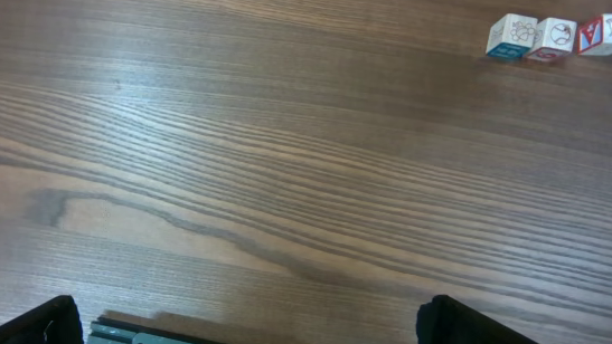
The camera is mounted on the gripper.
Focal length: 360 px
fingertip offset to the dog cube @ (512,34)	Right: 25.4 centimeters, then up: 5.2 centimeters, then forward: 31.7 centimeters
forward distance from the gripper tips along the approach axis to the J-printed end cube @ (554,40)	31.0 centimeters
L/R of the J-printed end cube @ (554,40) w.r.t. gripper	Right
